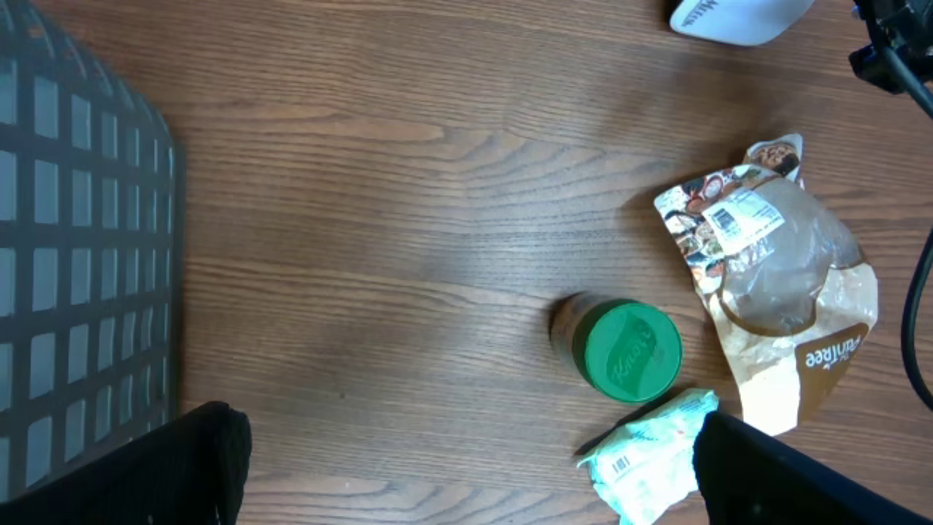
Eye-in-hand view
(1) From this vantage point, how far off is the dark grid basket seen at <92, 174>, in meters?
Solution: It's 0.222 meters away.
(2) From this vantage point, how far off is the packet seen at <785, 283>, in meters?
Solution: It's 0.358 meters away.
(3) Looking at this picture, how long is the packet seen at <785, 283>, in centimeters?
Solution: It comes to about 18.6 centimeters.
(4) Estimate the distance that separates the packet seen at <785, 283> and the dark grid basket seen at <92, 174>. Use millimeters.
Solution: Roughly 444 millimeters.
